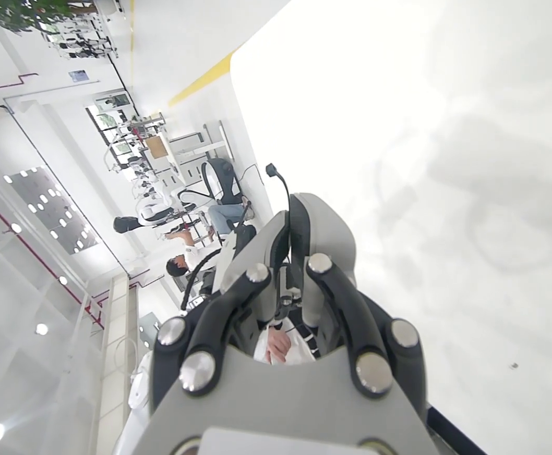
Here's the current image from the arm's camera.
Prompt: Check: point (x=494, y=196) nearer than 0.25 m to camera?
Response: Yes.

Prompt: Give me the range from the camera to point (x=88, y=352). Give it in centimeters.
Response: 513.9 cm.

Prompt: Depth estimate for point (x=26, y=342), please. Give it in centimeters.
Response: 423.9 cm.

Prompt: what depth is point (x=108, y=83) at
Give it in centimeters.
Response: 520.6 cm.

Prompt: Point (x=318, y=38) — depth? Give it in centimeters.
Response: 22.9 cm.

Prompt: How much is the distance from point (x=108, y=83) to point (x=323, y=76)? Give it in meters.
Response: 6.983 m.

